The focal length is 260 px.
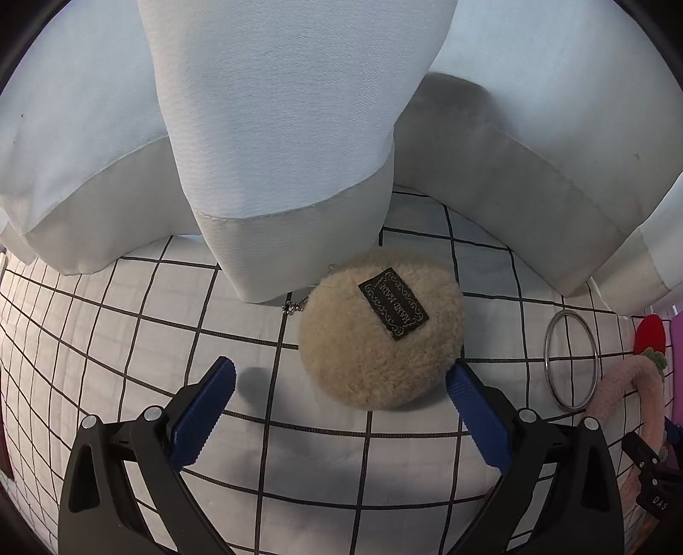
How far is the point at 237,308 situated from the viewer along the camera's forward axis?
0.122m

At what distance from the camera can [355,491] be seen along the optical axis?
8.7 cm

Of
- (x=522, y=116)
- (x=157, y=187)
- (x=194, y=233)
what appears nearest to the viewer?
(x=522, y=116)

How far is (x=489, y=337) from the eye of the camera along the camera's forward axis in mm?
120

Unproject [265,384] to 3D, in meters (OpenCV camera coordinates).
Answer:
(-0.033, 0.044, 0.106)

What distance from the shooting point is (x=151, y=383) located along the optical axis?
0.101m

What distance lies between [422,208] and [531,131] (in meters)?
0.085

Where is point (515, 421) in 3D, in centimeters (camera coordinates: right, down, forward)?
(5.6, 4.3, 6.2)

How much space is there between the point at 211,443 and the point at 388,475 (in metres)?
0.079

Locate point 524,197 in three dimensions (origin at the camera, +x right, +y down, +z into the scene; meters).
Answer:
(0.097, -0.047, 0.108)

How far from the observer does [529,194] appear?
4.17 inches

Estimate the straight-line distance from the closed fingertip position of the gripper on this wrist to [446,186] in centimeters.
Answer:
11.0

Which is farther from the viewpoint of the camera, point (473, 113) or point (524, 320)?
point (524, 320)

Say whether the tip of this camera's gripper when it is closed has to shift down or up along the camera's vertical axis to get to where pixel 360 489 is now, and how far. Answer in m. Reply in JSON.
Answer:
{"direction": "down", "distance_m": 0.052}

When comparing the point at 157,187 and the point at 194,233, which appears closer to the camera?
the point at 157,187

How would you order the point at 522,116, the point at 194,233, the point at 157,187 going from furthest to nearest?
1. the point at 194,233
2. the point at 157,187
3. the point at 522,116

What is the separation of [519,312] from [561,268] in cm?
3.8

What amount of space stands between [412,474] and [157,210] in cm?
18.2

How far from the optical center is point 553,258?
0.367 feet

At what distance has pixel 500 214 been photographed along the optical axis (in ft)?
0.408

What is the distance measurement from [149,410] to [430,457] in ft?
0.372

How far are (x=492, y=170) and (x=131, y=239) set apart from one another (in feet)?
0.693

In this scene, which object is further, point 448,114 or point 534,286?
point 534,286

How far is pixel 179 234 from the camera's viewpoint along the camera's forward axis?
0.129m

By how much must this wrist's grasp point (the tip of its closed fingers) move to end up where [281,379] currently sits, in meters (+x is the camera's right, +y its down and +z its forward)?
(-0.026, 0.006, -0.022)

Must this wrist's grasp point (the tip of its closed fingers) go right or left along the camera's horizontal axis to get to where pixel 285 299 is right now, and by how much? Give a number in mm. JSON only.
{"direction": "left", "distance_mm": 27}

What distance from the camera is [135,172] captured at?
0.312 ft
